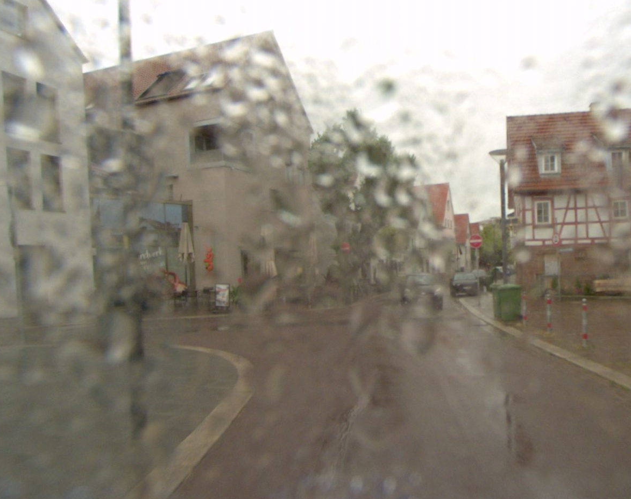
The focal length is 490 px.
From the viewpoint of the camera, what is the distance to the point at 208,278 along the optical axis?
27.1 m

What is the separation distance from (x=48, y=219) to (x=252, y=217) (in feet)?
32.6

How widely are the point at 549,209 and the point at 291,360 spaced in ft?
82.4

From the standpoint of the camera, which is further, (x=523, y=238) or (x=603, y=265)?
(x=523, y=238)

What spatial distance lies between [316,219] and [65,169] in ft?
68.6

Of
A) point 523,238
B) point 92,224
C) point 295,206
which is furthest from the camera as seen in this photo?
point 295,206

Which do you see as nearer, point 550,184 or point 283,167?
point 550,184

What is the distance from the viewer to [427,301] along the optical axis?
19.4 meters

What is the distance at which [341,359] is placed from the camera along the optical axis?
928cm

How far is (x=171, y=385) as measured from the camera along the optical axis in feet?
24.4

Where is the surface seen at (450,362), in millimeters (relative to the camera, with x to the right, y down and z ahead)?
(2522, 2065, 8603)

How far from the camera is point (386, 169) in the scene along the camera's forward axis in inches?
1093

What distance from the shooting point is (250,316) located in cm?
1890

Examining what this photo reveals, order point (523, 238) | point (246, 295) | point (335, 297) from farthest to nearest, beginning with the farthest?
point (523, 238) > point (335, 297) > point (246, 295)

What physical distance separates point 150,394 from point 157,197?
23279 millimetres

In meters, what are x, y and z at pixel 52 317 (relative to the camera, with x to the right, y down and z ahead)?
(-10.63, 2.90, 21.72)

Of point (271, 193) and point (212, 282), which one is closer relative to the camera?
point (212, 282)

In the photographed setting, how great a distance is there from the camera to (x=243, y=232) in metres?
27.5

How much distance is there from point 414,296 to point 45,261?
1522cm

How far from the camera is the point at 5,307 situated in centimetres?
2016

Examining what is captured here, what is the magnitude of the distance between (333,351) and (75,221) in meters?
16.9

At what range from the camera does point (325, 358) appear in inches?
375

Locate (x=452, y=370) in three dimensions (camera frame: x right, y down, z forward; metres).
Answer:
(2.37, 2.06, 8.00)
